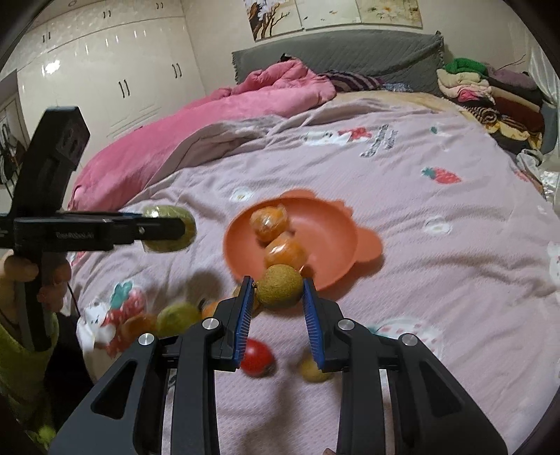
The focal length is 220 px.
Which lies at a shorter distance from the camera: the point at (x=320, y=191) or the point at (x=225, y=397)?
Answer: The point at (x=225, y=397).
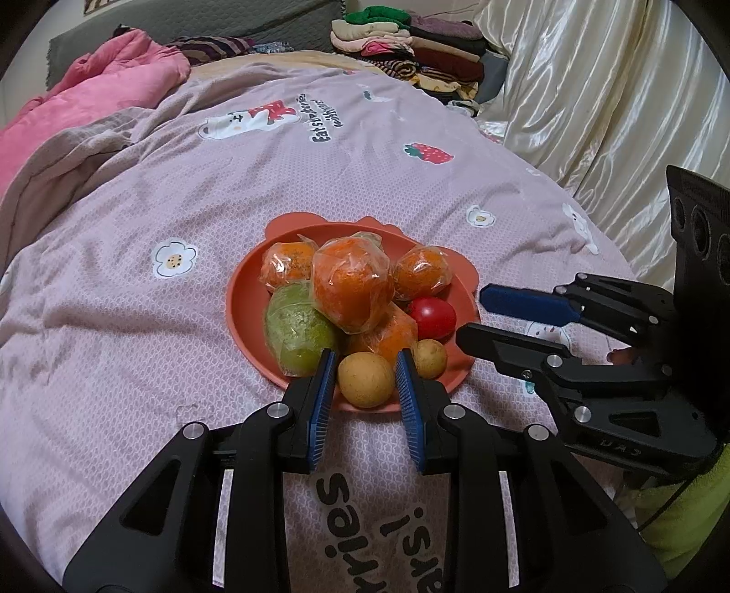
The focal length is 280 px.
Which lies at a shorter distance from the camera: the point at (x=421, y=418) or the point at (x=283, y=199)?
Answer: The point at (x=421, y=418).
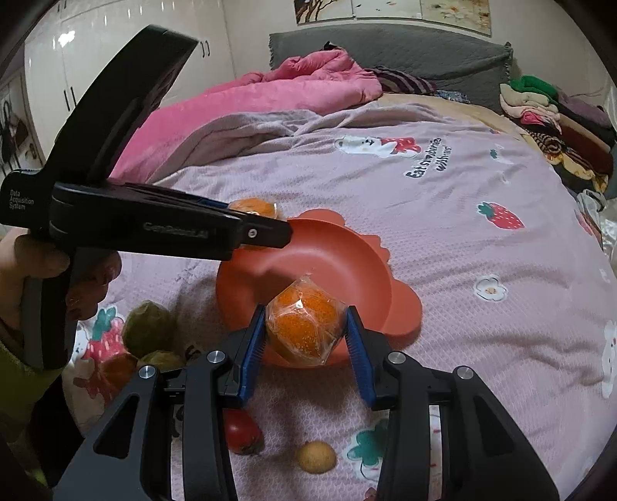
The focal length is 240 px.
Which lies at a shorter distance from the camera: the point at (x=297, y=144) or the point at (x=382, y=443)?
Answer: The point at (x=382, y=443).
